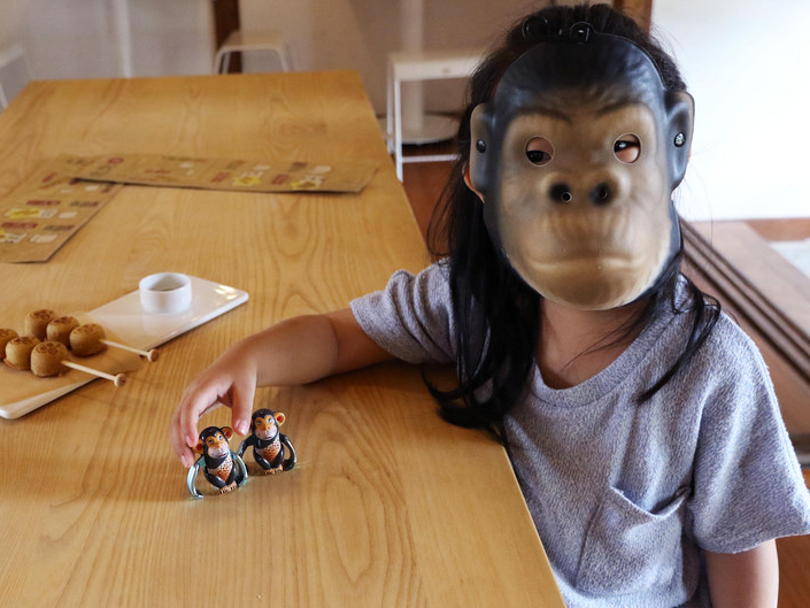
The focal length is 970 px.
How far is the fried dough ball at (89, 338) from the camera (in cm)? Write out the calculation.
Edge pixels: (68, 337), (106, 338)
Actual size ≈ 4.3 cm
Size in pixels = √((106 - 68)² + (338 - 337)²) = 38 px
Distance = focal length · actual size / size in pixels = 970 · 4.3 / 38 = 109.8 cm
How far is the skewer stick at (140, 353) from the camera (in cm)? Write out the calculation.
Edge pixels: (105, 344), (158, 355)
Actual size ≈ 6.3 cm
Size in pixels = √((158 - 105)² + (355 - 344)²) = 54 px
Distance = focal length · actual size / size in pixels = 970 · 6.3 / 54 = 113.2 cm
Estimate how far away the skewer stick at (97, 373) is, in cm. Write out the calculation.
Edge pixels: (62, 364), (125, 379)
Actual size ≈ 7.1 cm
Size in pixels = √((125 - 62)² + (379 - 364)²) = 65 px
Distance = focal length · actual size / size in pixels = 970 · 7.1 / 65 = 106.0 cm
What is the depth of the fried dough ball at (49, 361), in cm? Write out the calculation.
Edge pixels: (30, 356), (68, 356)
Actual size ≈ 4.2 cm
Size in pixels = 68 - 30 = 38 px
Distance = focal length · actual size / size in pixels = 970 · 4.2 / 38 = 107.2 cm
